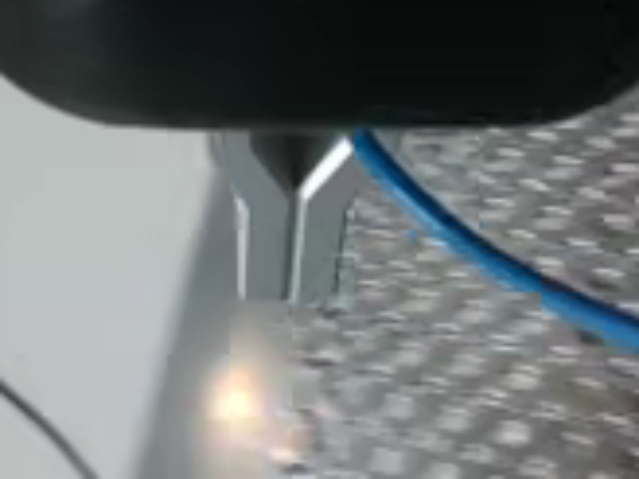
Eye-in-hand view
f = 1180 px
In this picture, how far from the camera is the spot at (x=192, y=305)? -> 45.9 centimeters
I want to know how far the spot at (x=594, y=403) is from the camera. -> 41.5 centimeters
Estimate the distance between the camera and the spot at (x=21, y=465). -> 45.4 centimeters
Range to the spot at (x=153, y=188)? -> 48.1 centimeters
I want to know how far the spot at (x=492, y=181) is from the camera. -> 44.9 centimeters
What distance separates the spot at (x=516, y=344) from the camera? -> 42.7 centimeters
